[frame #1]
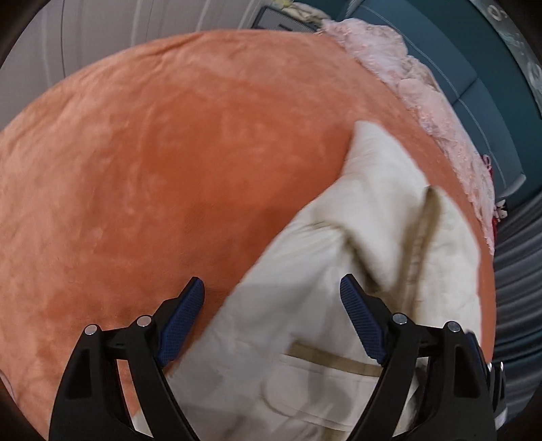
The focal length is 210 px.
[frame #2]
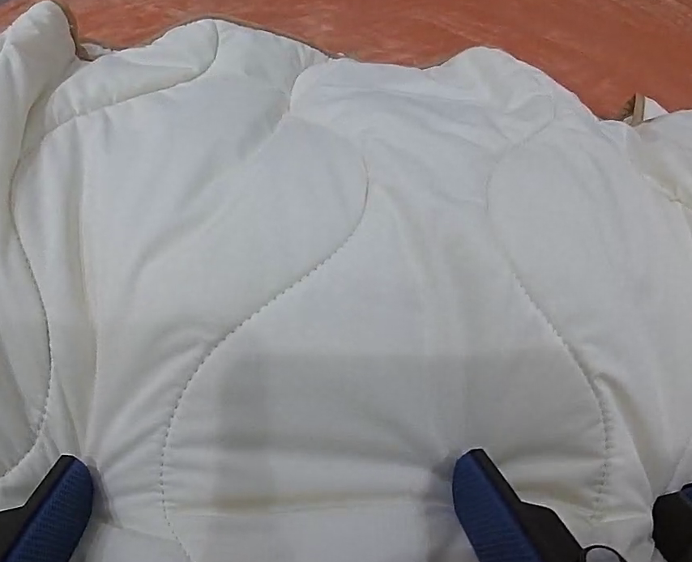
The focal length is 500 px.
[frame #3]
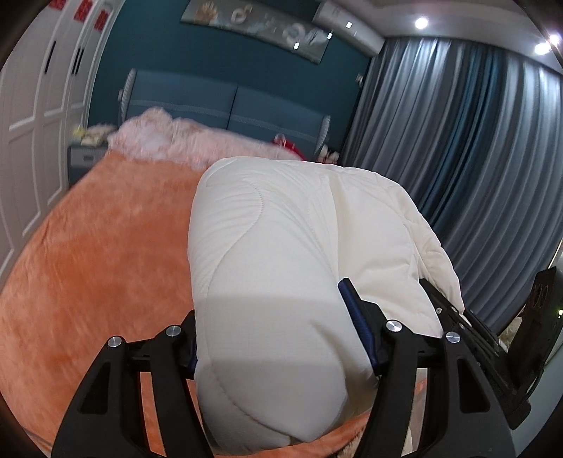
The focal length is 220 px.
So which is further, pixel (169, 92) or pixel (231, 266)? Pixel (169, 92)
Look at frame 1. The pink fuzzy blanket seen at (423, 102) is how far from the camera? 668 millimetres
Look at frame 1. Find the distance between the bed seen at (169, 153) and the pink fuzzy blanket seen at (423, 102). 1103 millimetres
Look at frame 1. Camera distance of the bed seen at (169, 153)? 136 millimetres
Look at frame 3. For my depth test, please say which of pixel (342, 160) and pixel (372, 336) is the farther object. Pixel (342, 160)
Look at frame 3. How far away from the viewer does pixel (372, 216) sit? 155 millimetres
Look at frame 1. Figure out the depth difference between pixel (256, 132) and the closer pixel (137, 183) 68 millimetres
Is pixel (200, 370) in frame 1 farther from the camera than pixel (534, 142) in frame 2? No
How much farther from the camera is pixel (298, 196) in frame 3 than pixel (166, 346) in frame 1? 76 millimetres
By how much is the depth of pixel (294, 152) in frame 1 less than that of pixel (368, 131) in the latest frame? 1745 millimetres
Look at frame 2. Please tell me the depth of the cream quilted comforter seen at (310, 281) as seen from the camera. 125 millimetres
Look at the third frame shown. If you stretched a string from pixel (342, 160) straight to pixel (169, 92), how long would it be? 1931 millimetres
